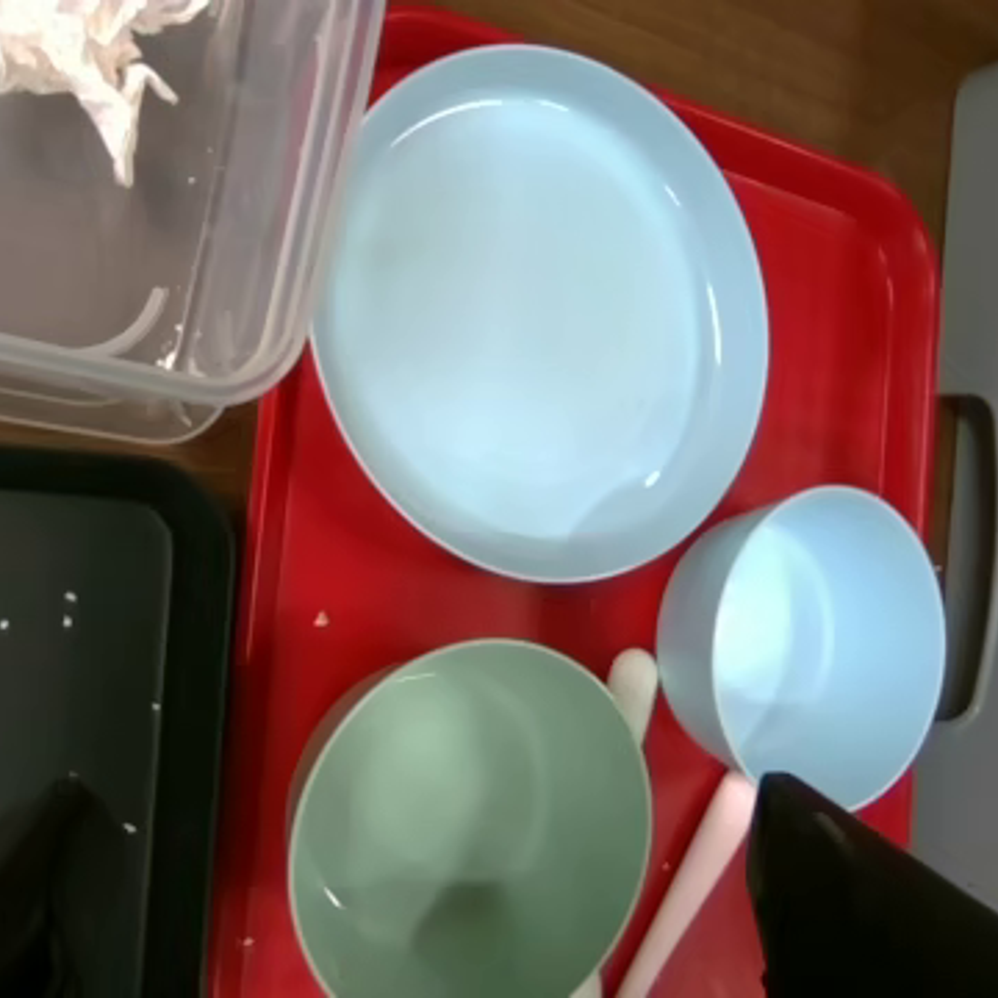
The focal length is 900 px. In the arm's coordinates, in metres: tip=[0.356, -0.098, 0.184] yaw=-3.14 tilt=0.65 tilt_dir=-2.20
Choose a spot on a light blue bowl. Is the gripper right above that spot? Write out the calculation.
Light blue bowl: pixel (541, 320)
Spot straight below the gripper: (169, 644)
Error right in the image: about 0.127 m
Error up in the image: about 0.114 m
Image right, in the arm's axes = (cos(yaw), sin(yaw)) = (cos(-3.14), sin(-3.14)) = (-1.000, -0.002)
Image up, in the arm's axes = (-sin(yaw), cos(yaw)) = (0.002, -1.000)
Move = error right * image right + error up * image up = 0.127 * (-1.000, -0.002) + 0.114 * (0.002, -1.000) = (-0.127, -0.114) m
New position = tip + move = (0.356, -0.098) + (-0.127, -0.114) = (0.229, -0.212) m
Length of the move = sqrt((-0.127)^2 + (-0.114)^2) = 0.171 m
Lined up (within 0.02 m)? 0.171 >= 0.02, so no
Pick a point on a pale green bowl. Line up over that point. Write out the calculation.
Pale green bowl: pixel (469, 844)
Spot straight below the gripper: (169, 644)
Error right in the image: about 0.103 m
Error up in the image: about -0.071 m
Image right, in the arm's axes = (cos(yaw), sin(yaw)) = (cos(-3.14), sin(-3.14)) = (-1.000, -0.002)
Image up, in the arm's axes = (-sin(yaw), cos(yaw)) = (0.002, -1.000)
Move = error right * image right + error up * image up = 0.103 * (-1.000, -0.002) + (-0.071) * (0.002, -1.000) = (-0.103, 0.071) m
New position = tip + move = (0.356, -0.098) + (-0.103, 0.071) = (0.253, -0.027) m
Length of the move = sqrt((-0.103)^2 + 0.071^2) = 0.125 m
Lined up before the move (within 0.02 m)? 0.125 >= 0.02, so no
